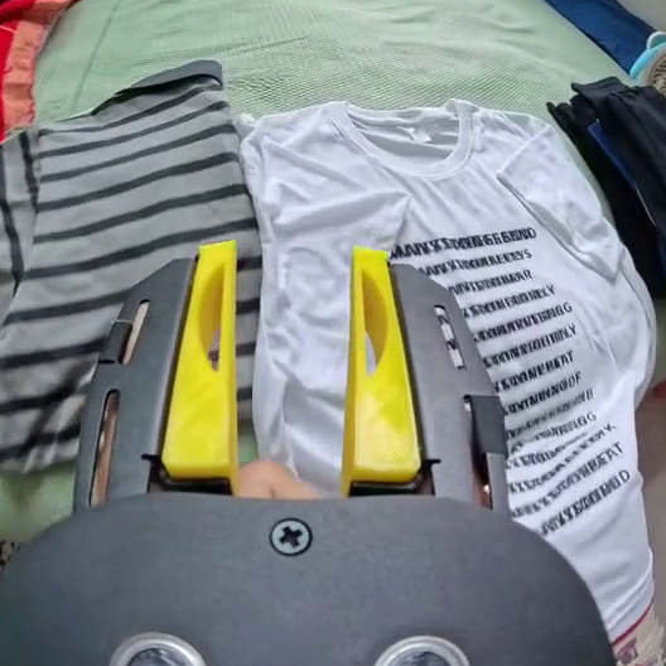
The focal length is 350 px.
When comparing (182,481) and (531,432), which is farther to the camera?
(531,432)

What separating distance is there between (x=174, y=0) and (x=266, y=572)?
85.8 cm

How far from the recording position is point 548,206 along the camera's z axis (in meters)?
0.42

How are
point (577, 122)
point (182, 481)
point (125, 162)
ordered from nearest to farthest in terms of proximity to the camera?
point (182, 481)
point (125, 162)
point (577, 122)

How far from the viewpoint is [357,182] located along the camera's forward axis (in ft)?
1.21

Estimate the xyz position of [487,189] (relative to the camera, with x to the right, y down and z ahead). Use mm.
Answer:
(206, -178, 414)

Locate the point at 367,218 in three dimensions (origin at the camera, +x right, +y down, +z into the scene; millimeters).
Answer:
(38, -119, 360)

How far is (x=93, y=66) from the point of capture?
36.4 cm

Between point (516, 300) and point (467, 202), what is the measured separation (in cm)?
13.4

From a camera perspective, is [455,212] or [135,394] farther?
[455,212]

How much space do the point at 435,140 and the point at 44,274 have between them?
475 millimetres

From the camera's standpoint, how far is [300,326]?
308 millimetres

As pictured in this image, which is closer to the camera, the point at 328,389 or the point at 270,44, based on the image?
the point at 328,389

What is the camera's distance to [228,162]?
0.29 meters

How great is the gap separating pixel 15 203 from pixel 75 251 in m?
0.10

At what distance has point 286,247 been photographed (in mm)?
321

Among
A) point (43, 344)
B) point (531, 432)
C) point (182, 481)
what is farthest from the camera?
point (531, 432)

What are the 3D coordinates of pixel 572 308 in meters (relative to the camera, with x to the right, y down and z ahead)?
(0.291, -0.018, 0.380)

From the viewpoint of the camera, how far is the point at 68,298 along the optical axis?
0.24 m

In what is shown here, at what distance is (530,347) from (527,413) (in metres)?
0.07

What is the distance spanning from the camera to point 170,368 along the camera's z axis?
0.08m

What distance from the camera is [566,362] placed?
1.182 ft

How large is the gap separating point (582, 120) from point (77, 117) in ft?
2.45
